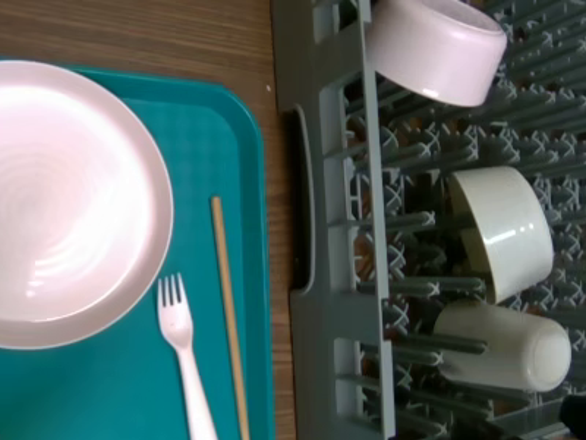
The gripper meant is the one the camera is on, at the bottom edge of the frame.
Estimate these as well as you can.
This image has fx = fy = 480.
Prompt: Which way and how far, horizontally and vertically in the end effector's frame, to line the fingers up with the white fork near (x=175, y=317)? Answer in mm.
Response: 37 millimeters to the left; 121 millimeters down.

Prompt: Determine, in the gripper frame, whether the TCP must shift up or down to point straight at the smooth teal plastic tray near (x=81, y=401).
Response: Down.

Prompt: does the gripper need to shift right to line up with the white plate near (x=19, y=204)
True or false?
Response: False.

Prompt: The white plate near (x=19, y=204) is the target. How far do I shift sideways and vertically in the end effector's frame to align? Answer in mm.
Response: 137 millimeters to the left; 31 millimeters down.

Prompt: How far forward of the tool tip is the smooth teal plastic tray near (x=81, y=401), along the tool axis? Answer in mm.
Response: 189 millimeters.

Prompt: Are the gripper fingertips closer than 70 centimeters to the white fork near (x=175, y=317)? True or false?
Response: True.

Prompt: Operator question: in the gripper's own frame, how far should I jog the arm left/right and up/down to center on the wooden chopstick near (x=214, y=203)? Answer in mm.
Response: 7 millimeters to the left; 49 millimeters down.

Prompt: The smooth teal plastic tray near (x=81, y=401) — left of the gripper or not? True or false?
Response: True.

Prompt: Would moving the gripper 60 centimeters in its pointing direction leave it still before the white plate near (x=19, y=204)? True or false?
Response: False.

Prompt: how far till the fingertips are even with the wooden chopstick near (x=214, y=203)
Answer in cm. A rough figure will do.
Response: 29 centimeters.

